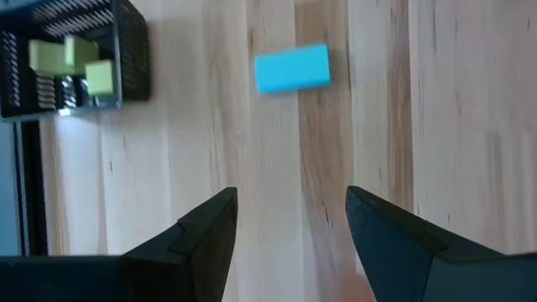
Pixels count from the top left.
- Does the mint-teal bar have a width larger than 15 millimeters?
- yes
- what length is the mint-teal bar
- around 59 millimeters
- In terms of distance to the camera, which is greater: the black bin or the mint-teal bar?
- the black bin
